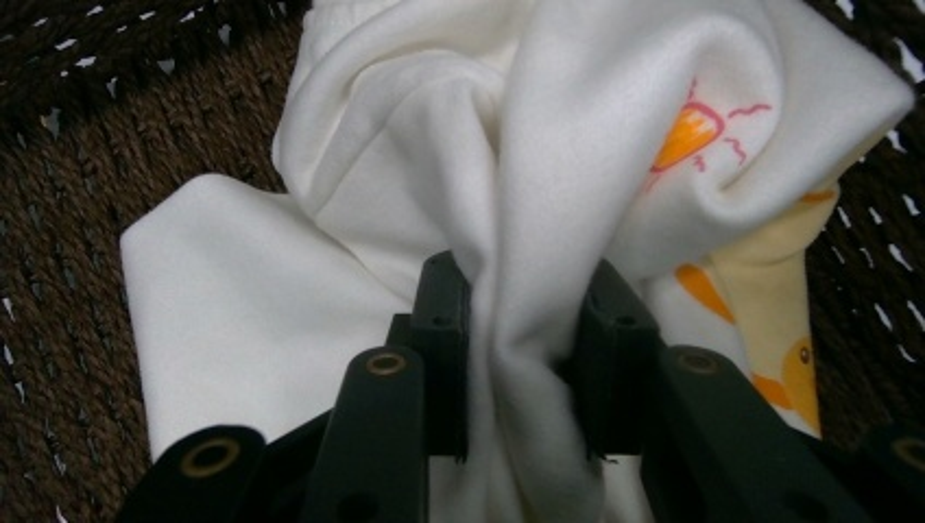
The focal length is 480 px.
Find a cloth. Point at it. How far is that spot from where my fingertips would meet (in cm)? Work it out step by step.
Where the fingertips would meet: at (503, 293), depth ~ 11.4 cm
Cloth: at (544, 136), depth ~ 8.0 cm
Forward = object depth - fingertip depth = 8.0 - 11.4 = -3.4 cm
Right of the fingertips ~ 0.4 cm
Down from the fingertips ~ -2.9 cm
Distance = sqrt(forward**2 + right**2 + down**2) = sqrt((-3.4)**2 + 0.4**2 + (-2.9)**2) = 4.5 cm
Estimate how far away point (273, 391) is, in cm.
11.9
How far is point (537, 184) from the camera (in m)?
0.08
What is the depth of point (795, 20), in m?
0.09
